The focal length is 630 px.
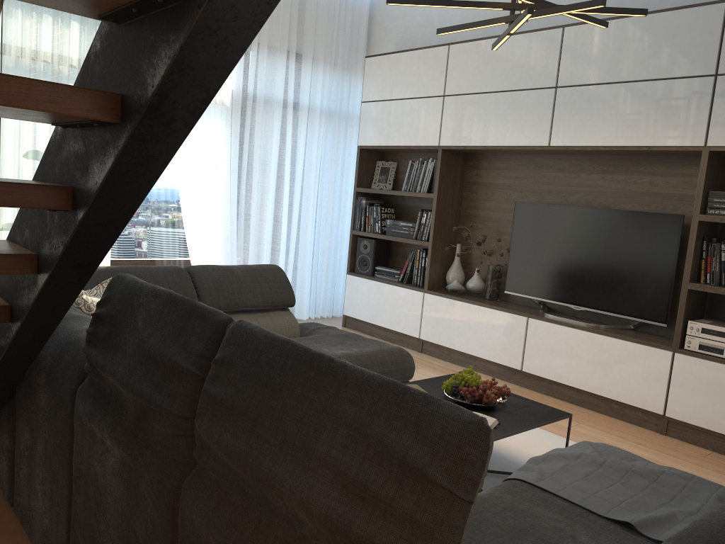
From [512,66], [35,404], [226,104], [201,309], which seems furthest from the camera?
[226,104]

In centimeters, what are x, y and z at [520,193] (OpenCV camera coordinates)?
(121, -61, 483)

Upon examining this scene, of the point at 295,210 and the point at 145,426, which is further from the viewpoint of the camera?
the point at 295,210

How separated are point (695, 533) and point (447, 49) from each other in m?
4.32

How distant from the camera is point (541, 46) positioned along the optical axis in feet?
14.1

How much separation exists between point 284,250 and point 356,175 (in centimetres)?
95

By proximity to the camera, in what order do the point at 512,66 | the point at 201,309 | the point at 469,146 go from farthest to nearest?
the point at 469,146 > the point at 512,66 > the point at 201,309

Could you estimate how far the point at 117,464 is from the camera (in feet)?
4.82

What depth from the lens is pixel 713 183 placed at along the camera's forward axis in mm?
3628

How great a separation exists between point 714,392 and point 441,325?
2.02m

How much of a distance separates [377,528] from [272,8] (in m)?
0.74

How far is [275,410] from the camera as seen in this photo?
1050 mm

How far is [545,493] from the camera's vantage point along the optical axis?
1886mm

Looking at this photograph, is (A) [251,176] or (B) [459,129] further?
(A) [251,176]

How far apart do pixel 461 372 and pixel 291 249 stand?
3126 millimetres

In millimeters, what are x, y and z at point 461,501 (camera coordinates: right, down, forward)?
(122, 284, 775)

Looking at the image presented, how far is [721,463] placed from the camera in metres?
3.37

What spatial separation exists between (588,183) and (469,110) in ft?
3.43

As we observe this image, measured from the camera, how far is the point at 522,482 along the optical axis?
1947 mm

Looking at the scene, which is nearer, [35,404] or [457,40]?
[35,404]

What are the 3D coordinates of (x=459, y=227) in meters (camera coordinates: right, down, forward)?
(0.82, -0.37, 5.28)

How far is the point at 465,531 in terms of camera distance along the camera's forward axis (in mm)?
789

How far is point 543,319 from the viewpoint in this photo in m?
4.33
